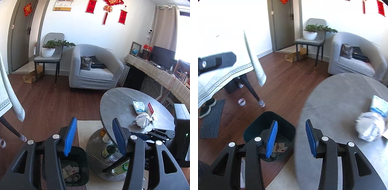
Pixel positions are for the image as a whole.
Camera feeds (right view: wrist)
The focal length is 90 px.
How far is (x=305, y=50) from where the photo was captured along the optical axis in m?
1.604

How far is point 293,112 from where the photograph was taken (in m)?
0.799

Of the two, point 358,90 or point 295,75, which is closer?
point 358,90

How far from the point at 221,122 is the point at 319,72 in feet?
4.724

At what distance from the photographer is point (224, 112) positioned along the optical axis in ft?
2.668

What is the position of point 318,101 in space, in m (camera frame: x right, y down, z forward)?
(0.057, 0.014, 0.196)

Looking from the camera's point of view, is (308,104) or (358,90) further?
(358,90)

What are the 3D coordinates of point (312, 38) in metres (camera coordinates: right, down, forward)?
(0.294, -0.854, 1.127)

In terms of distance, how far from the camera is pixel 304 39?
47.40 inches

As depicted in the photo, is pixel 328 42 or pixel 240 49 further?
pixel 328 42

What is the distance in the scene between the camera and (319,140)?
7.5 cm

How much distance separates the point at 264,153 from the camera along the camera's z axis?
59 millimetres

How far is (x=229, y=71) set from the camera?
0.409 meters

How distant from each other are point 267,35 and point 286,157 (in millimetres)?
2345

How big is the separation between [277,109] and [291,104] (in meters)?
0.146

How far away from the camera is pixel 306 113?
0.176 meters

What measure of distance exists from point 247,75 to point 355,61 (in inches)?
61.70
